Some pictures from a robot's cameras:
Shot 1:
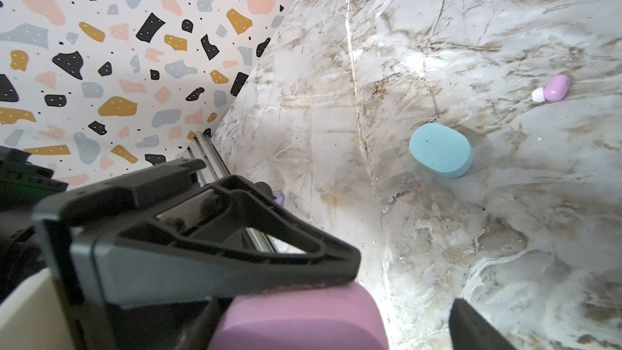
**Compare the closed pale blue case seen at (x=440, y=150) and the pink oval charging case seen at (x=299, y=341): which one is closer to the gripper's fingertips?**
pink oval charging case

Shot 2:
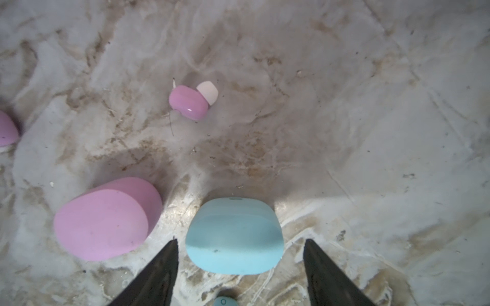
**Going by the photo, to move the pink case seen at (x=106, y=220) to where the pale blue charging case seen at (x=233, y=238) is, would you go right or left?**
right

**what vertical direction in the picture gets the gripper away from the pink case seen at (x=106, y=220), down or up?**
down

